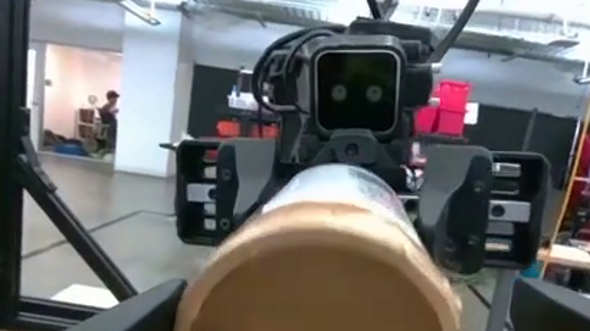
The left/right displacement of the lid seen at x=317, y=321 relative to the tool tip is 0.3 inches left.
